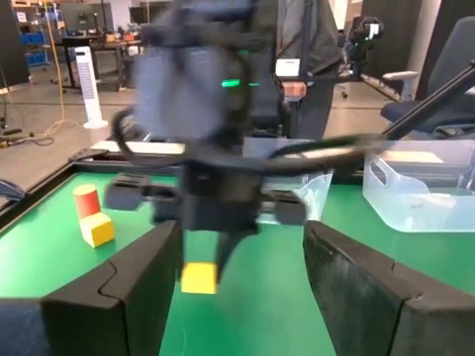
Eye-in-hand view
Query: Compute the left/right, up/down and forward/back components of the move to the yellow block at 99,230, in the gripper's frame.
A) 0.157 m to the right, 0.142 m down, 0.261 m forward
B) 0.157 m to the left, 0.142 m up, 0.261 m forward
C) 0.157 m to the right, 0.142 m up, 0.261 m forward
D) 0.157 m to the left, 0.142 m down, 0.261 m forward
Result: D)
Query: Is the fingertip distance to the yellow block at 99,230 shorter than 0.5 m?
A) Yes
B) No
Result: A)
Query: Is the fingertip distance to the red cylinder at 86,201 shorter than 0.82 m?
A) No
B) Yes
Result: B)
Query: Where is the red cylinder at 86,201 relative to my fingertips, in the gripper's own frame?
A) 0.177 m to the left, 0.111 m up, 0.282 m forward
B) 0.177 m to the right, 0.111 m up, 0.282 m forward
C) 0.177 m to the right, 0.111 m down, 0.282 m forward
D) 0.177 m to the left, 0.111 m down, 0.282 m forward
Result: D)
